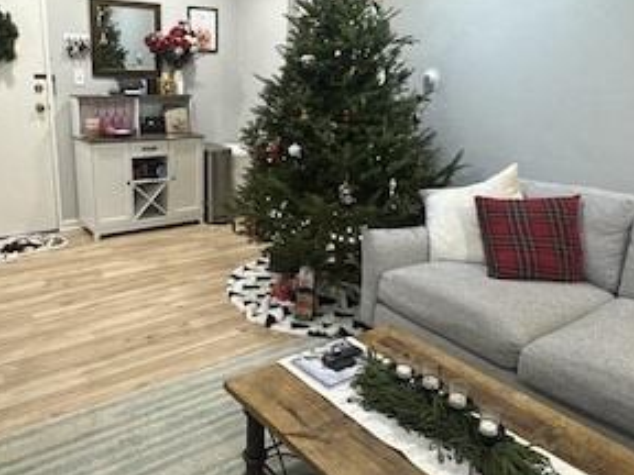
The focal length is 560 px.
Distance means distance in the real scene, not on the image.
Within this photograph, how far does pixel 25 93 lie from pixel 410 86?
2804 mm

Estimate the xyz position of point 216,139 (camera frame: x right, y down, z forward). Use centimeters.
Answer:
(-98, -94, 519)

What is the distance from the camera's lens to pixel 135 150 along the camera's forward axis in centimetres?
428

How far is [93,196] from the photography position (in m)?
4.15

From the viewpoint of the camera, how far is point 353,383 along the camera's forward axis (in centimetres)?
176

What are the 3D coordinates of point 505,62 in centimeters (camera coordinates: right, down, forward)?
(104, -100, 323)

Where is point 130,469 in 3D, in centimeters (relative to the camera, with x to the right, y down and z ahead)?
(-66, 81, 193)

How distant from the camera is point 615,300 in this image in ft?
8.23

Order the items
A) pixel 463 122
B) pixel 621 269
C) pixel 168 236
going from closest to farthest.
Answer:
pixel 621 269
pixel 463 122
pixel 168 236

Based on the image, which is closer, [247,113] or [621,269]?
[621,269]

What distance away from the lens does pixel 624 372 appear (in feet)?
6.28

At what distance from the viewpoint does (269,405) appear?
170 centimetres

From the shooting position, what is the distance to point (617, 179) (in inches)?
115

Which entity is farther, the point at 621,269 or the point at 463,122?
the point at 463,122

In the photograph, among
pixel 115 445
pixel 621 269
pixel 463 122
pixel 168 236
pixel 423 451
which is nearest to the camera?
pixel 423 451

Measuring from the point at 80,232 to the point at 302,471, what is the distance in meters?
3.20

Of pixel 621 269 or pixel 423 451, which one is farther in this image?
pixel 621 269

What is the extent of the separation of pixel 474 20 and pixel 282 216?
1.61 metres

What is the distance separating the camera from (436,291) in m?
2.48

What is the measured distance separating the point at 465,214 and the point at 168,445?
5.67 ft

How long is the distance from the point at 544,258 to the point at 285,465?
1.46m

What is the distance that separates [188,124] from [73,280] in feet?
6.17

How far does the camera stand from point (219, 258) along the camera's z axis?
3995mm
